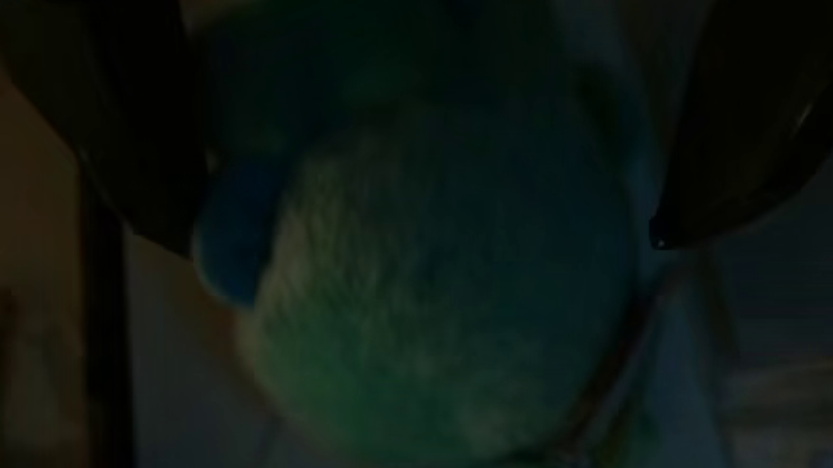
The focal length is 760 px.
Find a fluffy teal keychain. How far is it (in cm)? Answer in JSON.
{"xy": [416, 232], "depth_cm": 8.5}
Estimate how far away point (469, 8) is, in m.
0.100
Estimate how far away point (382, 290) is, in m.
0.089
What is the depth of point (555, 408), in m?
0.097
